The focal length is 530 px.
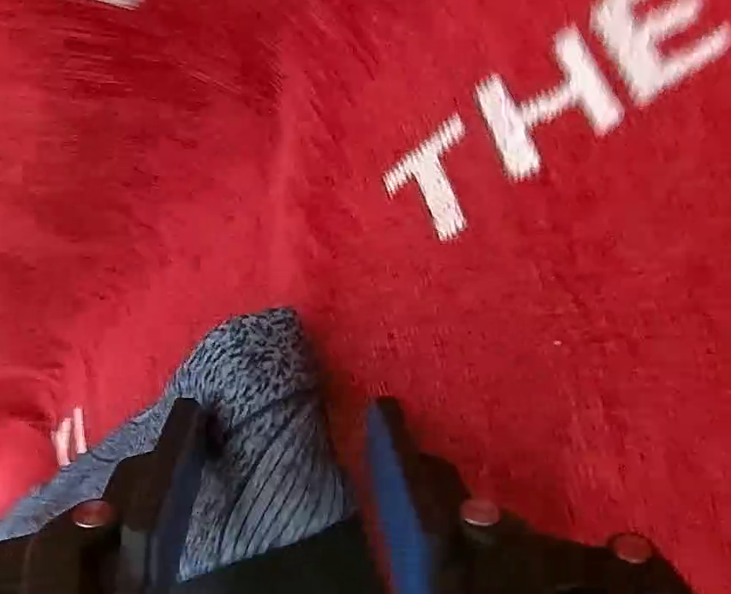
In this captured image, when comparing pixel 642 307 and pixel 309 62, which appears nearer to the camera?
pixel 642 307

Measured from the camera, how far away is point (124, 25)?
11.0cm

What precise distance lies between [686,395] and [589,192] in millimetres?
51

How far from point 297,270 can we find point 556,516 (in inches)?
4.19

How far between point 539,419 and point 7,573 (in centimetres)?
11.3

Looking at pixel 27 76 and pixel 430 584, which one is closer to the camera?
pixel 430 584

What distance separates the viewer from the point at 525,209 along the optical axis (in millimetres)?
123

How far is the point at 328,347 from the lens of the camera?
0.16m

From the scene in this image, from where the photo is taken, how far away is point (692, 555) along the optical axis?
9.1 cm

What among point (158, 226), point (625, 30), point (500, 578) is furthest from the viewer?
point (158, 226)

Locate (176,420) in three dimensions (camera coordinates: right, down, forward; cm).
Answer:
(-4.0, 2.7, 10.5)

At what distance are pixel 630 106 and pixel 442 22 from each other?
5.7cm

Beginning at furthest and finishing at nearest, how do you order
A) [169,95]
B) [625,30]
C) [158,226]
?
[158,226]
[169,95]
[625,30]

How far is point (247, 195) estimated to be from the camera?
17.9cm

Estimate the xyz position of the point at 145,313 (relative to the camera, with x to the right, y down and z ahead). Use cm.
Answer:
(-9.8, 0.8, 22.3)

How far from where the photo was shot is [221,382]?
121 millimetres

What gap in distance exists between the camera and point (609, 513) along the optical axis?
10.5 centimetres

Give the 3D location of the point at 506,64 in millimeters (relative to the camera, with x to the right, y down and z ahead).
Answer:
(38, -59, 124)

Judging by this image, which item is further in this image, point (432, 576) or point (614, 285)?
point (614, 285)

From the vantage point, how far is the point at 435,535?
75 mm

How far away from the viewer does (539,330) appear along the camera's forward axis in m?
0.12

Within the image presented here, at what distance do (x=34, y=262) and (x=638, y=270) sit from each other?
0.21 metres

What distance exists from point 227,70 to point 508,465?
0.13 metres
